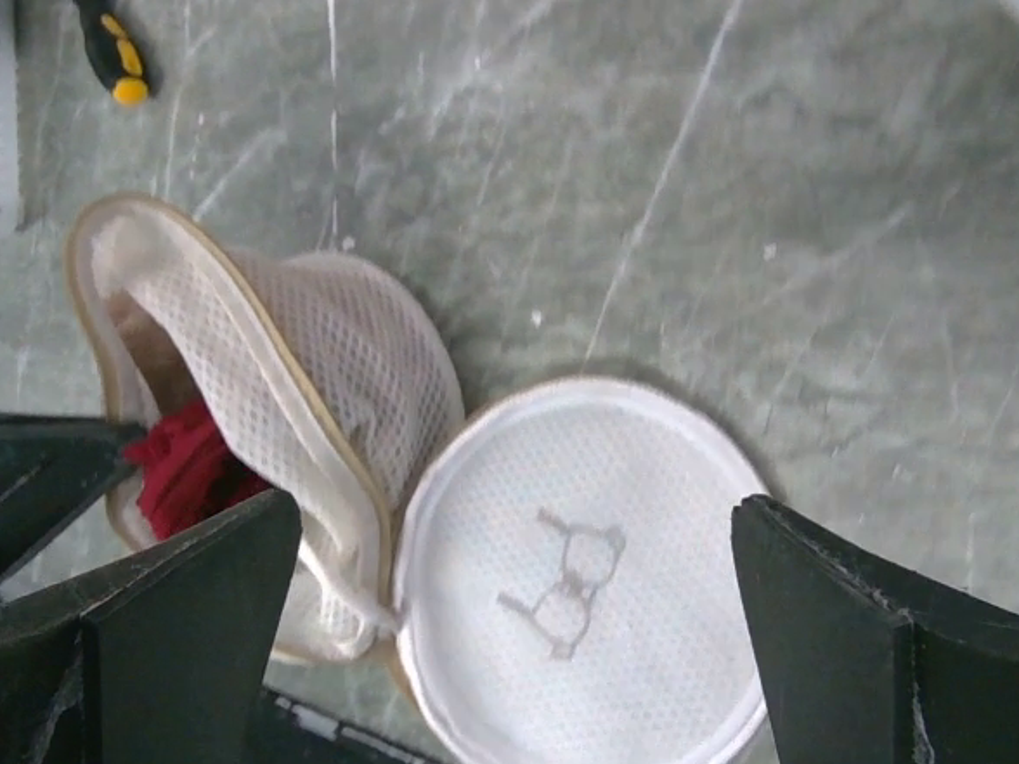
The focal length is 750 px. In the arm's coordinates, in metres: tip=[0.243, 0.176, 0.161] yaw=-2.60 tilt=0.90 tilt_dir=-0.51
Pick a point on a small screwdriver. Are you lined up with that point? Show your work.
Small screwdriver: at (115, 56)
Where the gripper would land if lowered vertically: (749, 421)
Offset right in the picture: about -0.342 m
Offset up in the picture: about 0.182 m
Picture right, in the arm's axes = (cos(yaw), sin(yaw)) = (cos(-2.60), sin(-2.60)) = (-0.857, -0.516)
Picture up, in the arm's axes = (-sin(yaw), cos(yaw)) = (0.516, -0.857)
Move = offset right * picture right + offset up * picture up = -0.342 * (-0.857, -0.516) + 0.182 * (0.516, -0.857) = (0.387, 0.020) m
New position = tip + move = (0.243, 0.176) + (0.387, 0.020) = (0.630, 0.196) m
Distance to move = sqrt(0.387^2 + 0.020^2) = 0.388 m
Lined up (within 0.02 m)? 0.388 >= 0.02, so no
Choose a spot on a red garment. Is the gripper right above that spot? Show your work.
Red garment: at (201, 480)
Where the gripper would land if lowered vertically: (749, 421)
Offset right in the picture: about -0.172 m
Offset up in the picture: about -0.022 m
Picture right, in the arm's axes = (cos(yaw), sin(yaw)) = (cos(-2.60), sin(-2.60)) = (-0.857, -0.516)
Picture up, in the arm's axes = (-sin(yaw), cos(yaw)) = (0.516, -0.857)
Move = offset right * picture right + offset up * picture up = -0.172 * (-0.857, -0.516) + (-0.022) * (0.516, -0.857) = (0.136, 0.108) m
New position = tip + move = (0.243, 0.176) + (0.136, 0.108) = (0.379, 0.284) m
Distance to move = sqrt(0.136^2 + 0.108^2) = 0.174 m
Lined up (within 0.02 m)? 0.174 >= 0.02, so no
